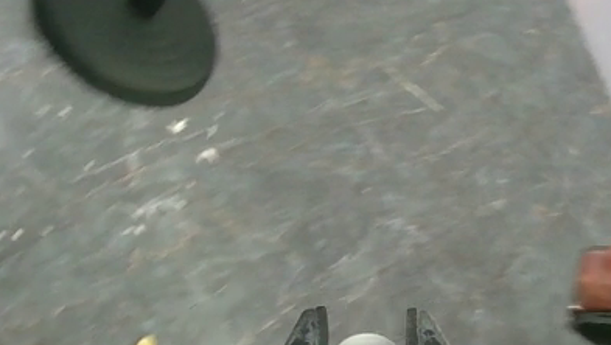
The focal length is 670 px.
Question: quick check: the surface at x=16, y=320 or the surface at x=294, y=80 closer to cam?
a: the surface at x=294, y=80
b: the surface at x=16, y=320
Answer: b

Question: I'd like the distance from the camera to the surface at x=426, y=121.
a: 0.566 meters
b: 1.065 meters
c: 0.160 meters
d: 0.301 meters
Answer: a

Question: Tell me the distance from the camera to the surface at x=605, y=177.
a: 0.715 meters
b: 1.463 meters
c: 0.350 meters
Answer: a

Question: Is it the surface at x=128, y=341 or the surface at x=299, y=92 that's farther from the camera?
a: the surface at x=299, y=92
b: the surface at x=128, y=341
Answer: a

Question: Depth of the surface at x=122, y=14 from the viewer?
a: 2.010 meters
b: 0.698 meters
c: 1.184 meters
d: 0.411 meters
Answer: d

